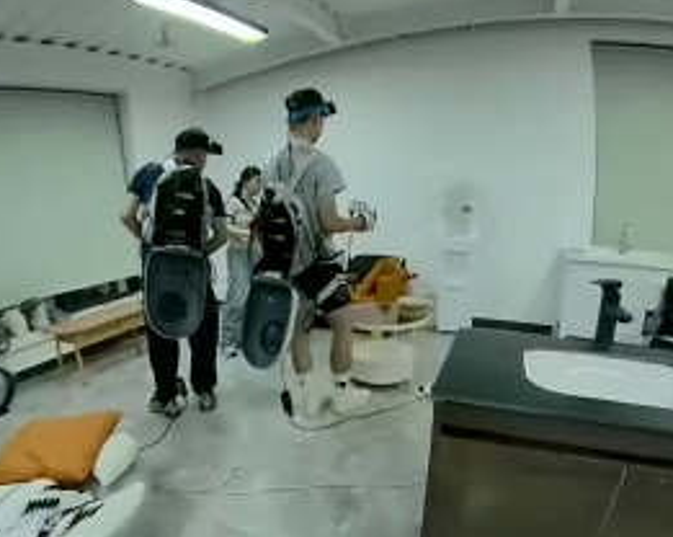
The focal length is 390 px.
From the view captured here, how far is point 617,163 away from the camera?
2.996 meters

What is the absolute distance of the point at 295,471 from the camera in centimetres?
156.8

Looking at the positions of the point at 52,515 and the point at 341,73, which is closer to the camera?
the point at 52,515

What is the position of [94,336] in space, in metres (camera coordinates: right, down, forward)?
(-1.938, 0.469, 2.758)

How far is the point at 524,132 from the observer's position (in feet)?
10.715

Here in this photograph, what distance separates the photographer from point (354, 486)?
1459 millimetres

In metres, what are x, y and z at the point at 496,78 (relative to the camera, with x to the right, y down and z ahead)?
(1.358, -1.652, 3.308)

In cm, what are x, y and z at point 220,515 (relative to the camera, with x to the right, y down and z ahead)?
(-44.8, 95.1, 127.8)

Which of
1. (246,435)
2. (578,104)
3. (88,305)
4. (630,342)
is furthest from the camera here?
(88,305)

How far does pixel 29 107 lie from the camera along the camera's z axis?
3.103 m

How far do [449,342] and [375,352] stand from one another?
42.70 inches

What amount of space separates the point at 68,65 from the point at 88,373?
291.1cm

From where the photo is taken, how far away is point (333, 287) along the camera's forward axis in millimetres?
1934

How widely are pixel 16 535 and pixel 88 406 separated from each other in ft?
5.406

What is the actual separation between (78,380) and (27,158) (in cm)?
217.7

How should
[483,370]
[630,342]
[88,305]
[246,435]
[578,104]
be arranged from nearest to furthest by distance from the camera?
[483,370], [246,435], [630,342], [578,104], [88,305]

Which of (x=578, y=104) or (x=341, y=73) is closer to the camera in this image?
(x=578, y=104)

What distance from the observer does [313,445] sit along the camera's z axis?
5.831 ft

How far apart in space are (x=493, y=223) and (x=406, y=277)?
2.962ft

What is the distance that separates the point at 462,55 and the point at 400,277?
2.034 metres

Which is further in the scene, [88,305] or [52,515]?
[88,305]

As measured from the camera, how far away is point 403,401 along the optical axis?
2224 mm

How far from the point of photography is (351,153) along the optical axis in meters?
3.916
